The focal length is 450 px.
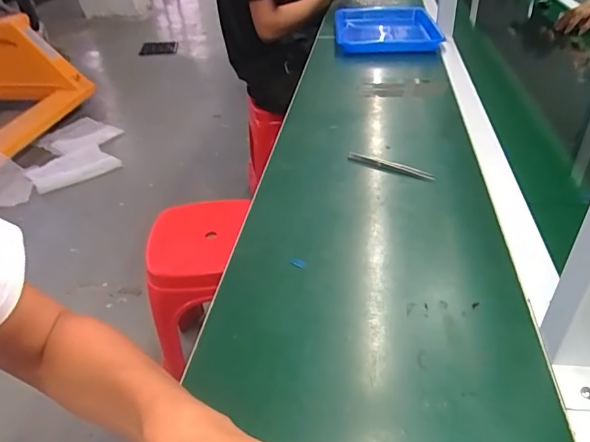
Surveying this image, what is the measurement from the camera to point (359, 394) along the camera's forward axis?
0.336m

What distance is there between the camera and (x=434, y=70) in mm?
948

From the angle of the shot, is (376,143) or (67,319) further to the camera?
(376,143)

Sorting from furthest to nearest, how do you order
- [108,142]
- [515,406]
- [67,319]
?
[108,142], [67,319], [515,406]

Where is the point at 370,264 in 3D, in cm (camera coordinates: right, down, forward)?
(8.0, 4.6, 45.6)

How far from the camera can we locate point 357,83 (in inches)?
34.44

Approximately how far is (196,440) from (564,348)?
0.280 m

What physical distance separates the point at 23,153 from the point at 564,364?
2457 millimetres

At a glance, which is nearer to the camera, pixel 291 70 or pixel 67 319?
pixel 67 319

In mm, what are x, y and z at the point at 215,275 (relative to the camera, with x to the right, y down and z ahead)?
(-154, 112, 914)

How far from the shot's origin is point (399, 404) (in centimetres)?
32.0

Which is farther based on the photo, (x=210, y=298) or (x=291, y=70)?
(x=291, y=70)

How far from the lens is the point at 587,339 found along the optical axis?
309mm

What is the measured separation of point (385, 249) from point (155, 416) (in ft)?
0.964

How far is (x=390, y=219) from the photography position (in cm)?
52.1

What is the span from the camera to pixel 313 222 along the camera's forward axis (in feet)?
1.741

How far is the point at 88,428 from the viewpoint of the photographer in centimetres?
111.8

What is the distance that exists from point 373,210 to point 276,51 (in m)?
1.052

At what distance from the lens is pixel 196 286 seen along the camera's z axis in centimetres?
92.2

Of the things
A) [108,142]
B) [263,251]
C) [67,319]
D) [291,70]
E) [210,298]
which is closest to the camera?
[67,319]

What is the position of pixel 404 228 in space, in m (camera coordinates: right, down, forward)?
(0.128, 0.009, 0.503)

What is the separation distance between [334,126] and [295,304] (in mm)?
394

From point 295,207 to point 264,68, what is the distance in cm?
103.1
